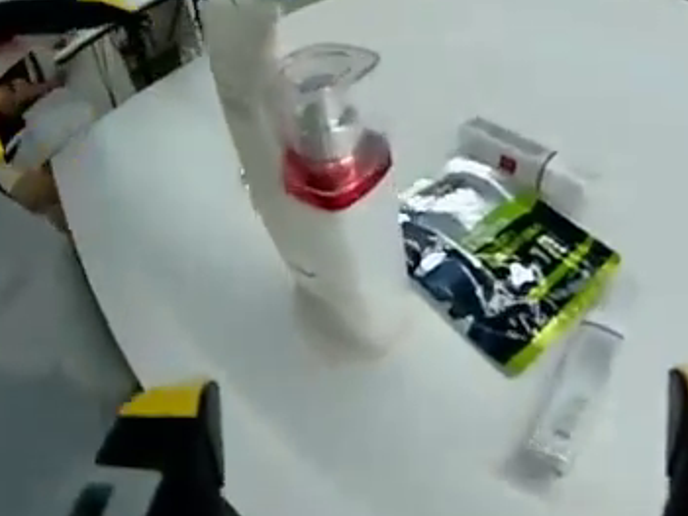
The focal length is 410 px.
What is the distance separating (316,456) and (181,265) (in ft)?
0.597

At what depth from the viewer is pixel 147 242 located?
339 mm

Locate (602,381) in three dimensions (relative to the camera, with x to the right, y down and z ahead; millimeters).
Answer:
(121, 66, 167)

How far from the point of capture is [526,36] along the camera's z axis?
0.470 m

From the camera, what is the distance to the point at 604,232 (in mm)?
252

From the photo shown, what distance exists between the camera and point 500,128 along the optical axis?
0.305m

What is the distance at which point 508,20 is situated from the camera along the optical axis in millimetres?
513

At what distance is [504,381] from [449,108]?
278 mm

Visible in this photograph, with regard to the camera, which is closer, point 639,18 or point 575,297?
point 575,297

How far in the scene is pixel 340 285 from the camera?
0.631 feet

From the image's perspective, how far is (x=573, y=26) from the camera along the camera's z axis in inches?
18.89

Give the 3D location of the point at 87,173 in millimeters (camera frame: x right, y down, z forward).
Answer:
(-331, -87, 441)

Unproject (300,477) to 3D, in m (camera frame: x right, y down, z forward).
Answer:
(-0.029, 0.118, 0.201)

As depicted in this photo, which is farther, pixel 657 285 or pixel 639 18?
pixel 639 18

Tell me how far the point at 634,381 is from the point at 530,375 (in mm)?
63

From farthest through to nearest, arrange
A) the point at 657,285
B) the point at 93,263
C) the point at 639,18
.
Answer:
the point at 639,18 → the point at 93,263 → the point at 657,285

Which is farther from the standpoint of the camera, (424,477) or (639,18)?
(639,18)

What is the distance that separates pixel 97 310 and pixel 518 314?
327 millimetres

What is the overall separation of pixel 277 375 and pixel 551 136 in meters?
0.303

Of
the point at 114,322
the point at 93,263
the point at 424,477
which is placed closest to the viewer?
the point at 424,477

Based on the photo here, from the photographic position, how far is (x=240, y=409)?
232mm

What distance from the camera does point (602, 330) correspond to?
0.601 ft

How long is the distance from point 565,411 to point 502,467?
4.6 cm
